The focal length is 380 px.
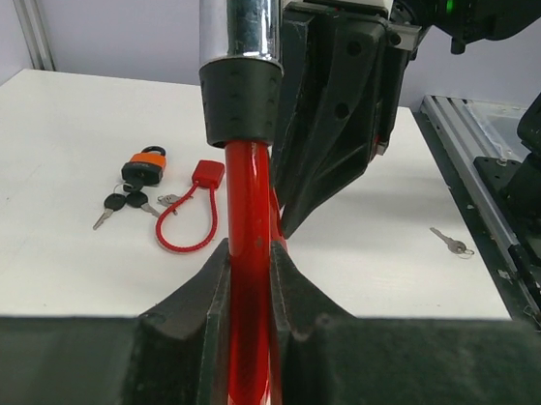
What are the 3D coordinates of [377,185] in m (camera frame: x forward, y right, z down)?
(0.492, 0.139, -0.023)

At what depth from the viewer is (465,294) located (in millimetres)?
373

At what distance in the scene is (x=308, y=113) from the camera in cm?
21.9

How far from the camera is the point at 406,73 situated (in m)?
0.698

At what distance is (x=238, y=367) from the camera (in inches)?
4.14

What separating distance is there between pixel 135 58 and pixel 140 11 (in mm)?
86

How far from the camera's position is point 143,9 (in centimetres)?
63.7

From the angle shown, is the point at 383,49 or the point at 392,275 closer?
the point at 383,49

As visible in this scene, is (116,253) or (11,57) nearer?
(116,253)

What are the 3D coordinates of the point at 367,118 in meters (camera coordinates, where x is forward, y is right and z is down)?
(0.220, 0.056, -0.049)

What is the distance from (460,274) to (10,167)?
534mm

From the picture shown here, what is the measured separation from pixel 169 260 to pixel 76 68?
53.4cm

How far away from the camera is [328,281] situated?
1.212 ft

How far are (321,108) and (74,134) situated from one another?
438mm

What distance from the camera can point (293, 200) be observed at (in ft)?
0.707

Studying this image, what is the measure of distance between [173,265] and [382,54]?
268 millimetres

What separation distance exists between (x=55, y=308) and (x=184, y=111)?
0.363 m

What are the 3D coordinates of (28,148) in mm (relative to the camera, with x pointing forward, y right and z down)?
(485, -320, -72)

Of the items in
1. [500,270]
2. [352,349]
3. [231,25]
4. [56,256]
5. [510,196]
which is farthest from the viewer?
[510,196]

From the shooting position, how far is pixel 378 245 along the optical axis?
16.24 inches

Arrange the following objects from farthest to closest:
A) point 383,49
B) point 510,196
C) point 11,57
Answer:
point 11,57, point 510,196, point 383,49

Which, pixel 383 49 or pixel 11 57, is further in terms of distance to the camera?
pixel 11 57

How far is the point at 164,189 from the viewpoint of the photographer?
0.447 meters
